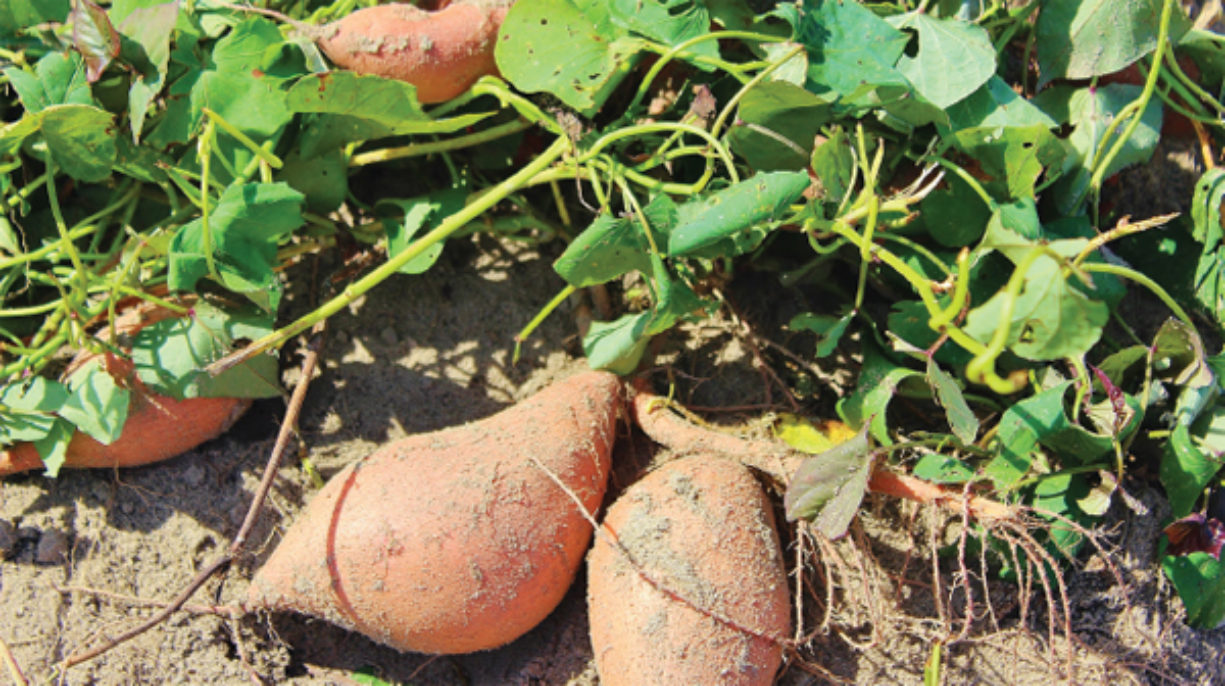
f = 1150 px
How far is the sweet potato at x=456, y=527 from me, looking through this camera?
46.3 cm
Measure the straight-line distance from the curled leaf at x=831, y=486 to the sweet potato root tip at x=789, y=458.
3.0 cm
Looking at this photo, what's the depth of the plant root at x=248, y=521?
48.0 cm
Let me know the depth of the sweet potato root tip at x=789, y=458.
48.3 cm
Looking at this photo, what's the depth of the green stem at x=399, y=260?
47.9 cm
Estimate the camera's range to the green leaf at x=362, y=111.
46.5 cm
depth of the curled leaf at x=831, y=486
45.7 cm
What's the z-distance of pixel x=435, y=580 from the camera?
46.2 cm
